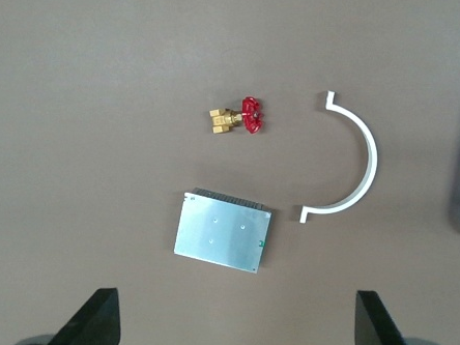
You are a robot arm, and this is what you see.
Hey, is the grey box located at column 223, row 229 within 20cm of your fingertips right now?
[A] Yes [B] No
B
